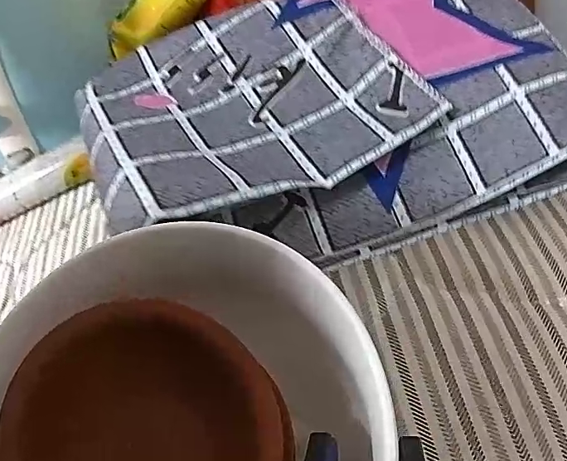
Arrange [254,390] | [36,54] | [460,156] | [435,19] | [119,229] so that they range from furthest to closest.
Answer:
[36,54], [435,19], [460,156], [119,229], [254,390]

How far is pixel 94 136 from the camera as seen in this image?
0.257 meters

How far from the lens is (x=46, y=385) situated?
11.7 centimetres

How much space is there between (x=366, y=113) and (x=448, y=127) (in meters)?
0.041

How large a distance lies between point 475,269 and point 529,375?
0.182ft

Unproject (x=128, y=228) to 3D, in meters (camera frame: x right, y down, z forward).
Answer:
(-0.064, -0.002, 0.204)

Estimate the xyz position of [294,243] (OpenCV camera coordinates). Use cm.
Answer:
(0.5, 0.6, 23.5)

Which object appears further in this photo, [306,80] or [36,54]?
[36,54]

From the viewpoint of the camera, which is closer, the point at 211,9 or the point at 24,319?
the point at 24,319

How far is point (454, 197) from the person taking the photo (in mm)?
230

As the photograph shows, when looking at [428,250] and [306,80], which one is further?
[306,80]

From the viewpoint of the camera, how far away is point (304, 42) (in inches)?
10.72

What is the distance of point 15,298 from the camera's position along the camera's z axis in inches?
11.34

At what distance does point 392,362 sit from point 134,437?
10.9cm

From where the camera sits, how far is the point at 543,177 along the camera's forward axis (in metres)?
0.220

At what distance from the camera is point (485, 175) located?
22.4 centimetres

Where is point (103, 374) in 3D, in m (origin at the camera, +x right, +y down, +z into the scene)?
(-0.048, 0.035, 0.124)

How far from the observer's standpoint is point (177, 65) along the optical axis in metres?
0.287

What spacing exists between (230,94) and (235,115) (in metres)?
0.017

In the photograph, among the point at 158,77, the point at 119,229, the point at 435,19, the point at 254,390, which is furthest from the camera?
the point at 158,77

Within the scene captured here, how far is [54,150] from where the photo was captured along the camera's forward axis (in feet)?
1.089

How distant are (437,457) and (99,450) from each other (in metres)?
0.115

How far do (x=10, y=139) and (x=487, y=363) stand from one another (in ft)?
1.139
